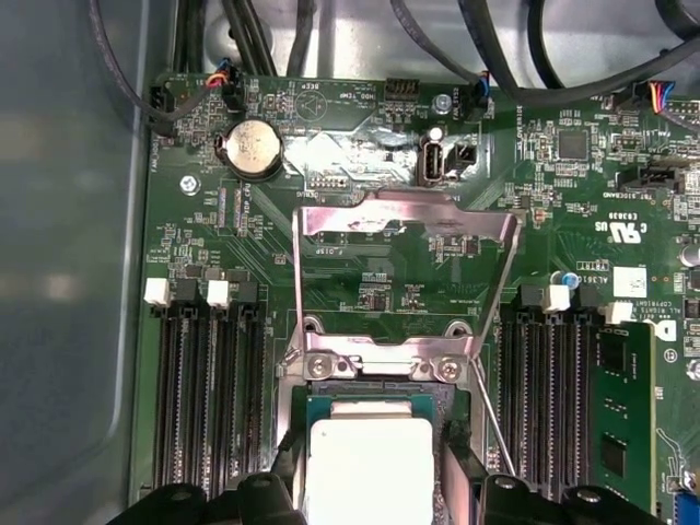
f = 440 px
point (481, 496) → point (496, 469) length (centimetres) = 6.2
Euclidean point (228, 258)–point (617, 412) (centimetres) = 14.6
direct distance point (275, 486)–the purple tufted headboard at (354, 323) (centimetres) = not in the image
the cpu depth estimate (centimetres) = 14.4
